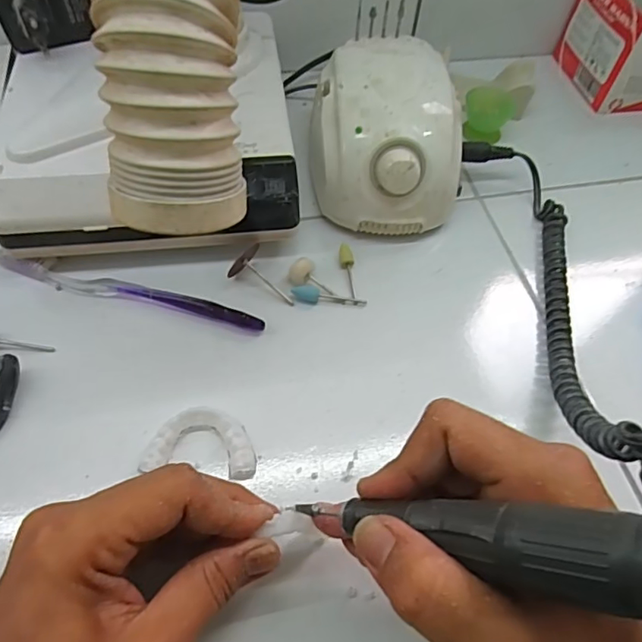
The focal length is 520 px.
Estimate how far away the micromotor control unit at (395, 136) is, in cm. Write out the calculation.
Edges: (385, 37), (385, 235)
Real size ~ 14.8 cm
Size in pixels = 235 - 37 = 198 px
Depth = focal length * real size / size in pixels = 520 * 14.8 / 198 = 38.9 cm
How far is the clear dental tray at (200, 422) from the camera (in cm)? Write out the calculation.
Edges: (141, 457), (256, 468)
Real size ~ 6.5 cm
Size in pixels = sqrt((256 - 141)**2 + (468 - 457)**2) = 116 px
Depth = focal length * real size / size in pixels = 520 * 6.5 / 116 = 29.1 cm
